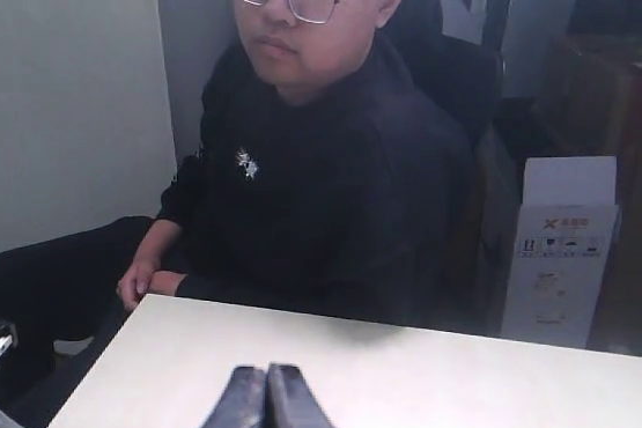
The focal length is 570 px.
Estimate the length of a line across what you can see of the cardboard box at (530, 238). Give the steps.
Physical size ≈ 36.2 cm
Endpoints: (481, 232), (608, 249)
Size in the image = √((608 − 481)² + (249 − 232)²) = 128 px
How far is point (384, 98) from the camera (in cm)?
71.0
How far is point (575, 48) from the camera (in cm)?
165.9
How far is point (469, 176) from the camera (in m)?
0.746
